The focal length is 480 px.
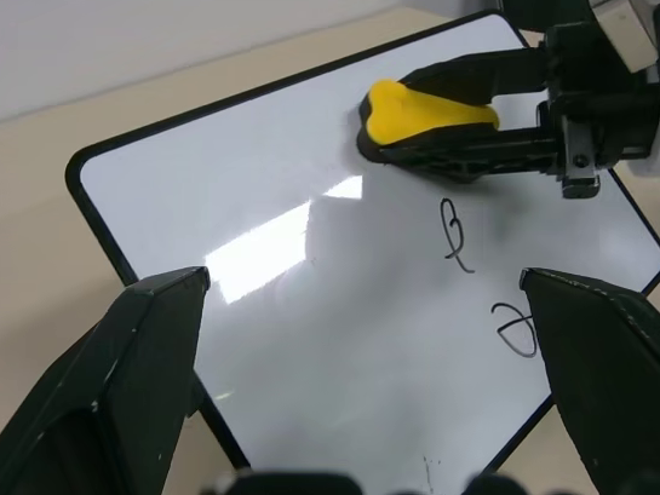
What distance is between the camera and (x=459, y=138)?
205 millimetres

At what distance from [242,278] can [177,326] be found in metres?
0.101

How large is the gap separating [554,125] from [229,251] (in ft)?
0.470

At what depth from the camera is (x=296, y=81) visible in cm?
22.5

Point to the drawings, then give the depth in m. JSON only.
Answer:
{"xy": [458, 235], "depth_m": 0.236}

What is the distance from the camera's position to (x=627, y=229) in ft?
0.944

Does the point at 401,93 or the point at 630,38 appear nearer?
the point at 630,38

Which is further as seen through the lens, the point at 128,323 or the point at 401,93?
the point at 401,93

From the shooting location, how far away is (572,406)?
86 millimetres

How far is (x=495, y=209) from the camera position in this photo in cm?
25.0

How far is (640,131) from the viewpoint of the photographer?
18.5cm

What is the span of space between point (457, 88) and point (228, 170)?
114mm

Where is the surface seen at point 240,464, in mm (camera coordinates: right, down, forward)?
(-31, 76, 168)

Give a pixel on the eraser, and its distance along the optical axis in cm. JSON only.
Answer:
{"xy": [425, 114], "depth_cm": 22.4}

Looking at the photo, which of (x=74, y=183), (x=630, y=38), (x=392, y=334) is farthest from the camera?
(x=392, y=334)

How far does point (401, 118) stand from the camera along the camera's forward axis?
220 mm

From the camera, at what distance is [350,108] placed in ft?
0.766

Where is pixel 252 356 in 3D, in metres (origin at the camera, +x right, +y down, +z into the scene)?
(-0.029, 0.041, 0.180)

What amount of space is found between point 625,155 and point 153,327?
0.199 meters
